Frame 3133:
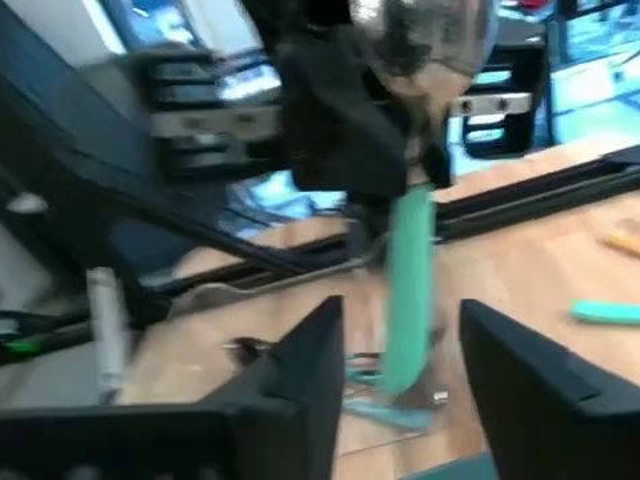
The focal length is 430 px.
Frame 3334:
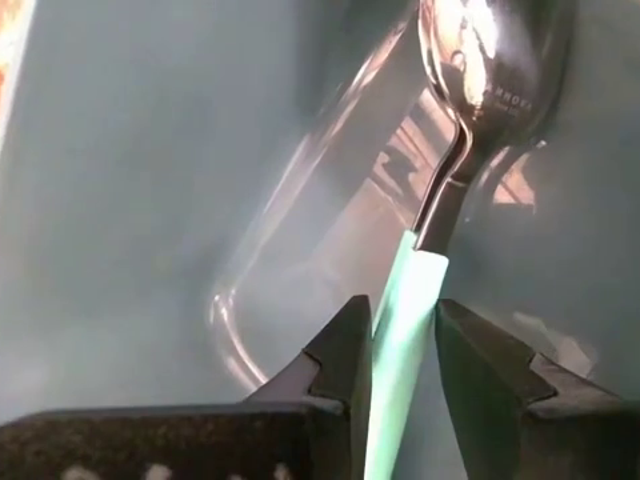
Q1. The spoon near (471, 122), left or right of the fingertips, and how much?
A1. 12 millimeters right

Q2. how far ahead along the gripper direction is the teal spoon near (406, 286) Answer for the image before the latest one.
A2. around 45 millimeters

